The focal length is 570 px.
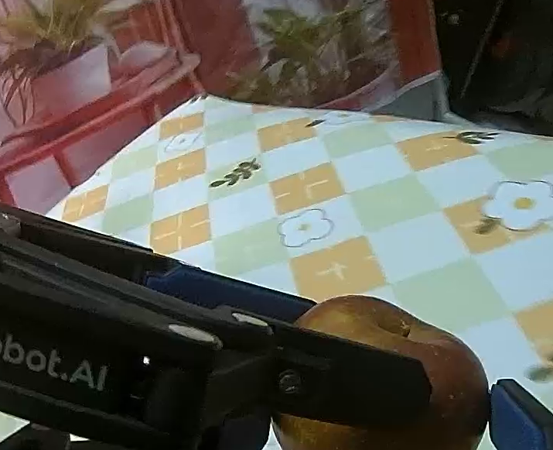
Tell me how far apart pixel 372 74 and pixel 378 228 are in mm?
807

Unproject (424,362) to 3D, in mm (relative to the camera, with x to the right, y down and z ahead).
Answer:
(32, 30, 121)

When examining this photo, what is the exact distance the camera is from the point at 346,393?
103mm

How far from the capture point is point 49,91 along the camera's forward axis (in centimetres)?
89.6

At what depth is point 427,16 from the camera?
1.109 m

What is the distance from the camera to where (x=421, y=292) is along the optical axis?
324mm

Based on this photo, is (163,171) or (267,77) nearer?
(163,171)

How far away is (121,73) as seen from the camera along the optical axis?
93.6 centimetres

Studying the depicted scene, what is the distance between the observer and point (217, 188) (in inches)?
19.55

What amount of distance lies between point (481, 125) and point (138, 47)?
0.788 metres

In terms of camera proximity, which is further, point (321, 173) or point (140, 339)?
point (321, 173)

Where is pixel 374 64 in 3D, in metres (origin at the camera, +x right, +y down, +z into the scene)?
(0.190, -0.322, 1.117)

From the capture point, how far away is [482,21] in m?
1.095

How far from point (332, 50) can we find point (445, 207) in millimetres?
763

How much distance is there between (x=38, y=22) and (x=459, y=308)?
81.3 centimetres

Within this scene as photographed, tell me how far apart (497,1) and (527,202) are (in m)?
0.830

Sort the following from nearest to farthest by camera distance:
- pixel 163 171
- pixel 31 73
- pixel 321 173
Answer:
1. pixel 321 173
2. pixel 163 171
3. pixel 31 73

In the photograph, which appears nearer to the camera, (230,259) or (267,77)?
(230,259)

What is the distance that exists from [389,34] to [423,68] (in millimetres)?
121

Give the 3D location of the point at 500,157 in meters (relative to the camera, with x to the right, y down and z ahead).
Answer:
(0.164, -0.051, 0.405)

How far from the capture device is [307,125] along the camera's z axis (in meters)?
0.542

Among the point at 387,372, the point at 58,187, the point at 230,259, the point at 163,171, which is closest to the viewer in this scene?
the point at 387,372

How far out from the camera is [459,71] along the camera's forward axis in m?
1.240
